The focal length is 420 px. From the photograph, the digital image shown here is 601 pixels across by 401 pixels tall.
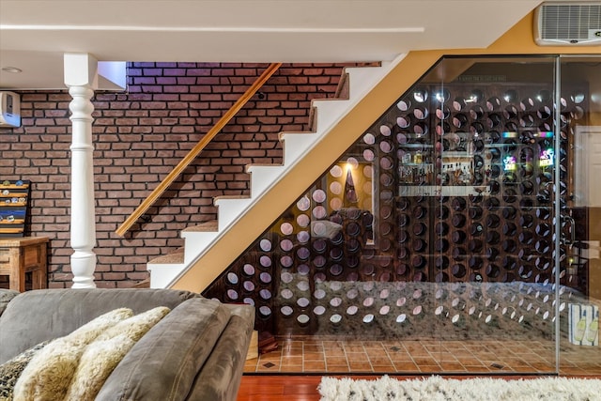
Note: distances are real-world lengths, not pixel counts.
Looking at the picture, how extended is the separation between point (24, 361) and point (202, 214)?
2.61 m

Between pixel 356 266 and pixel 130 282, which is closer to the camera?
pixel 356 266

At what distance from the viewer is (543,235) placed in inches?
126

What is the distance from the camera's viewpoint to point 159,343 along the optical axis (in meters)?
1.21

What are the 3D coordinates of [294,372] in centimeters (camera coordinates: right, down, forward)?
(-4, 123, 300)

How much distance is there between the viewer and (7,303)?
2029mm

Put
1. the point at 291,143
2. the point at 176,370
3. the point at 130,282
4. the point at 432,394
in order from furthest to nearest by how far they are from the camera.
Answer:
the point at 130,282
the point at 291,143
the point at 432,394
the point at 176,370

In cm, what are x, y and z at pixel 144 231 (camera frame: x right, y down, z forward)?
(-146, 29, 395)

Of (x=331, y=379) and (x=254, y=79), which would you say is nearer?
(x=331, y=379)

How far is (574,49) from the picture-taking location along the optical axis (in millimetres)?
2988

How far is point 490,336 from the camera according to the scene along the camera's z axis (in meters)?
3.33

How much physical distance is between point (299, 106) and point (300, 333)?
206 cm

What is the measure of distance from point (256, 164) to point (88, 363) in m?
2.01

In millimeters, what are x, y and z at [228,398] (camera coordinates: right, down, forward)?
(-228, 629, 1336)

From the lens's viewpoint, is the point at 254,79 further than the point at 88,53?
Yes

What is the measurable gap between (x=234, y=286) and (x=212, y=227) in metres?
0.48

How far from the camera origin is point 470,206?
3.21 meters

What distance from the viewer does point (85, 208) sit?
293 cm

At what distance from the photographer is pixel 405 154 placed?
3.19 m

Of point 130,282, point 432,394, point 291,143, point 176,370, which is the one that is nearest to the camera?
point 176,370

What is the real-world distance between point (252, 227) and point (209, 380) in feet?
6.48

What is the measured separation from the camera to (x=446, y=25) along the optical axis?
2.49m

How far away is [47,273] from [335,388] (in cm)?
292
